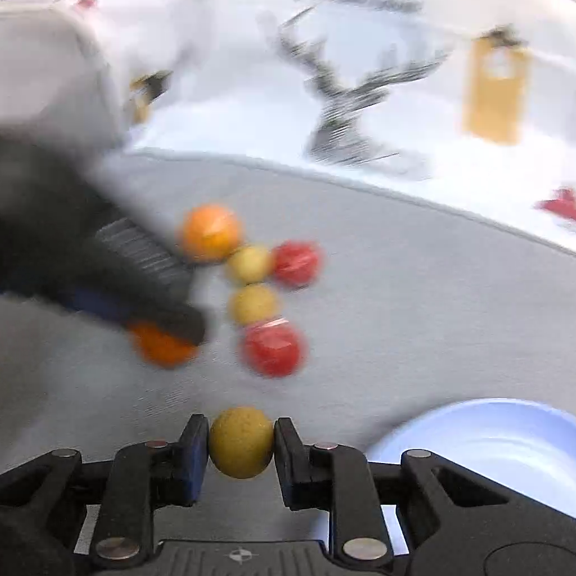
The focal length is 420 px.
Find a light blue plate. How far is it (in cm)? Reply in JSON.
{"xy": [527, 434], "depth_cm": 19.0}
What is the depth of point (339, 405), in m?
0.23
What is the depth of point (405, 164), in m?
0.37
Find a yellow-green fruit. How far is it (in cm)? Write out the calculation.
Location: (240, 441)
Edges: (241, 407), (241, 479)
Span in pixels = 479 − 407 = 72 px
True span ≈ 2.4 cm
Depth = focal length × true span ÷ span in pixels = 420 × 2.4 ÷ 72 = 14.0 cm
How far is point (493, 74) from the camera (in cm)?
31.9
